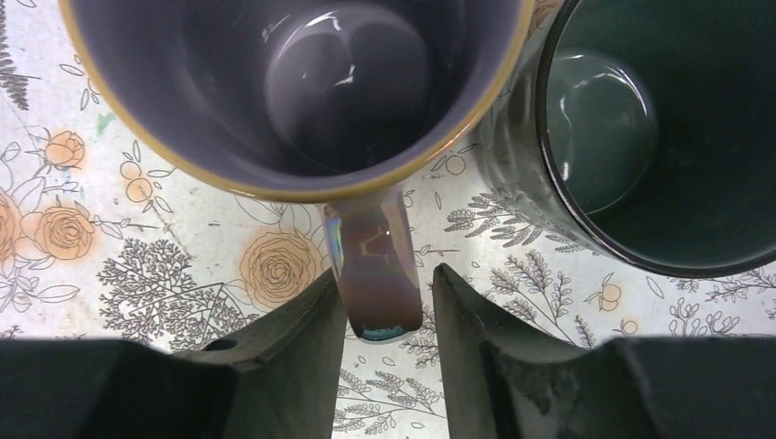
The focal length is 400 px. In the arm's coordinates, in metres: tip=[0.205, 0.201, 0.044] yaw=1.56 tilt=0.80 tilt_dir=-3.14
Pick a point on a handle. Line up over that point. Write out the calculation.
Handle: pixel (364, 219)
Spot straight below the gripper: (389, 272)
Gap right in the picture ≈ -0.003 m
Gap up in the picture ≈ 0.024 m
Picture right, in the arm's axes = (cos(yaw), sin(yaw)) = (cos(1.56), sin(1.56)) = (0.011, 1.000)
Picture up, in the arm's axes = (-sin(yaw), cos(yaw)) = (-1.000, 0.011)
Move = gap right × picture right + gap up × picture up = -0.003 × (0.011, 1.000) + 0.024 × (-1.000, 0.011) = (-0.024, -0.003) m
New position = tip + move = (0.205, 0.201) + (-0.024, -0.003) = (0.181, 0.198) m
Length of the move = √((-0.024)² + (-0.003)²) = 0.024 m
Lined up before the move (within 0.02 m)? 0.024 ≥ 0.02, so no
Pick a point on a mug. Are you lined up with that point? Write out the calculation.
Mug: pixel (300, 98)
Spot straight below the gripper: (389, 272)
Gap right in the picture ≈ -0.039 m
Gap up in the picture ≈ 0.072 m
Picture right, in the arm's axes = (cos(yaw), sin(yaw)) = (cos(1.56), sin(1.56)) = (0.011, 1.000)
Picture up, in the arm's axes = (-sin(yaw), cos(yaw)) = (-1.000, 0.011)
Move = gap right × picture right + gap up × picture up = -0.039 × (0.011, 1.000) + 0.072 × (-1.000, 0.011) = (-0.072, -0.038) m
New position = tip + move = (0.205, 0.201) + (-0.072, -0.038) = (0.133, 0.163) m
Length of the move = √((-0.072)² + (-0.038)²) = 0.081 m
Lined up (within 0.02 m)? 0.081 ≥ 0.02, so no
